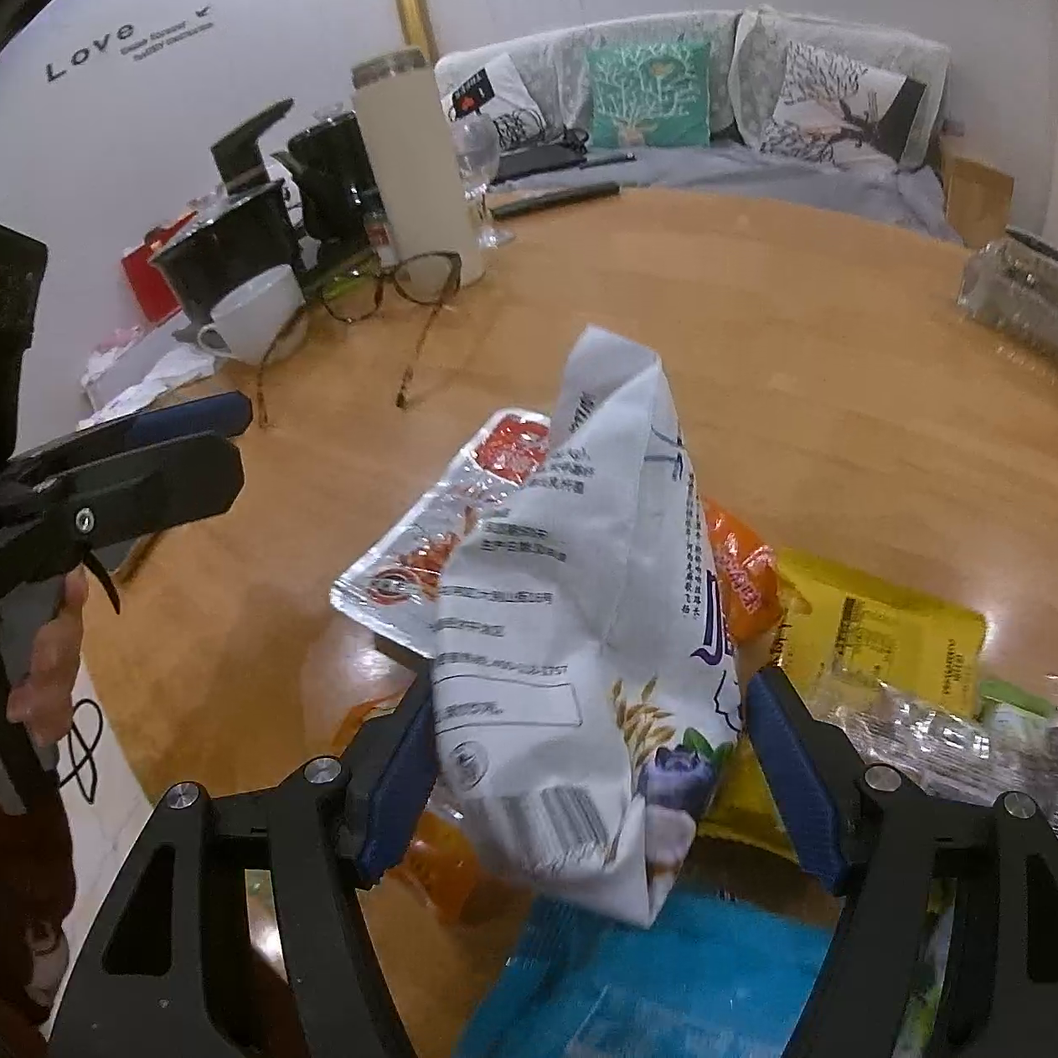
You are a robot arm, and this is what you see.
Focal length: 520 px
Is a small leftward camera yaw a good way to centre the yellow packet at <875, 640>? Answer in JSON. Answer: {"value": "no"}
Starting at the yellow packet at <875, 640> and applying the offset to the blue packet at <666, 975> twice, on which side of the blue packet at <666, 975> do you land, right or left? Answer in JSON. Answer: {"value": "left"}
